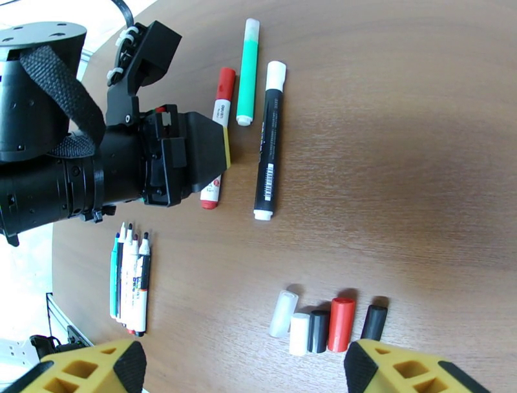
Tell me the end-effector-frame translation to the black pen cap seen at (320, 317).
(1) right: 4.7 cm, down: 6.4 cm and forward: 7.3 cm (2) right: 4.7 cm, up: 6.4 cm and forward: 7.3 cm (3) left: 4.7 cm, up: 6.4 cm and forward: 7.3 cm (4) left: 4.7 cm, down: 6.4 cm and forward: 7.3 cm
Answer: 1
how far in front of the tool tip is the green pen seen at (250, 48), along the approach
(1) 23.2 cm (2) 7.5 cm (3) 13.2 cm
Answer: 1
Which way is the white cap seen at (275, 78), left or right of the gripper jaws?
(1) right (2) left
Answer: 1
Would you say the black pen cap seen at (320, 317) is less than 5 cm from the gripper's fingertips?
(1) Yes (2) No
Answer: 2
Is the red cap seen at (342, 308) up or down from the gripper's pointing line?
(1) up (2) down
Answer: 2
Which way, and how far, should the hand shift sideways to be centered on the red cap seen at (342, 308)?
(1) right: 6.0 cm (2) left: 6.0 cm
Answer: 1
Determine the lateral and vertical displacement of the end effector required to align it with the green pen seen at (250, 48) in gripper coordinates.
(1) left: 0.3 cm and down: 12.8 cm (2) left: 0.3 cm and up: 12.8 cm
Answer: 2
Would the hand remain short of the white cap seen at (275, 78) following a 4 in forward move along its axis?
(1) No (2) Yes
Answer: 2
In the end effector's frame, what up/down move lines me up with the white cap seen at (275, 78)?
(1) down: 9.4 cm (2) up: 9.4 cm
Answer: 2
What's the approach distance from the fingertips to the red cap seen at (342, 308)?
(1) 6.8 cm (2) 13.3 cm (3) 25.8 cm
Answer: 1
